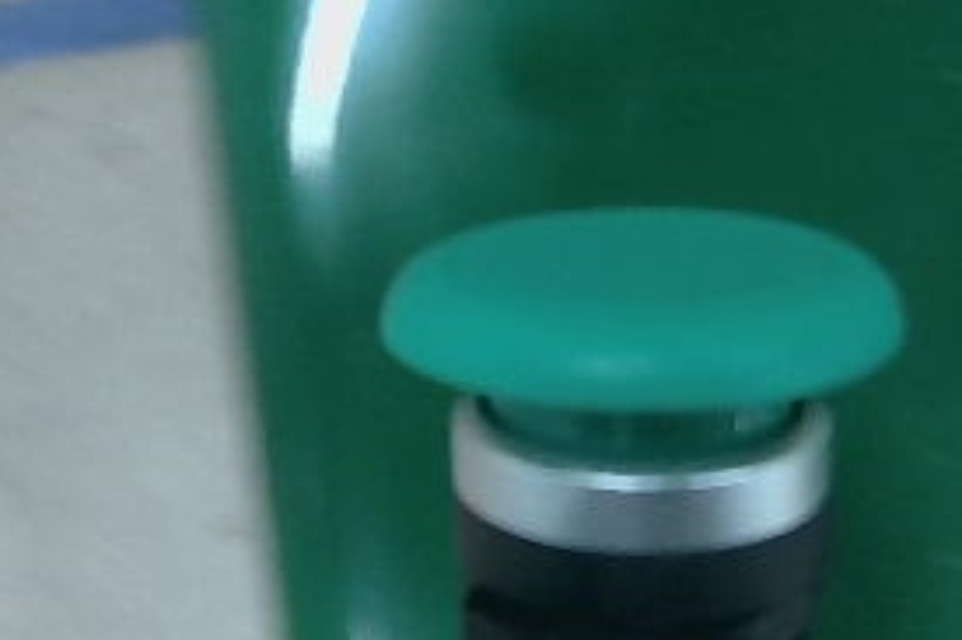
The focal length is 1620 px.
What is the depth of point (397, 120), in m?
0.175
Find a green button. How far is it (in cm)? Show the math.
Location: (592, 313)
Edges: (383, 311), (900, 311)
Apparent size = 900 − 383 = 517 px
Physical size ≈ 4.3 cm
Distance from the camera = focal length × physical size / apparent size = 1620 × 4.3 / 517 = 13.5 cm
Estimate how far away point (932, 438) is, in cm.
18.8
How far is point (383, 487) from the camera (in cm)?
18.6
